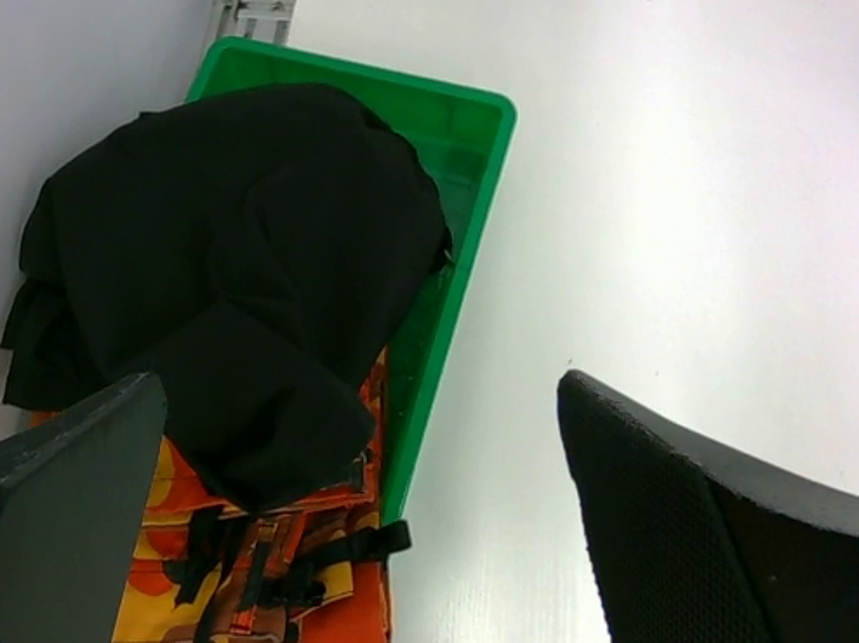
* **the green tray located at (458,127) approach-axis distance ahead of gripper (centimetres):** 36.6
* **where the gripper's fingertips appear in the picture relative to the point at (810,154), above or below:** below
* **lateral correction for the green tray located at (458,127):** right
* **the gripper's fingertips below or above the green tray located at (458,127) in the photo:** below
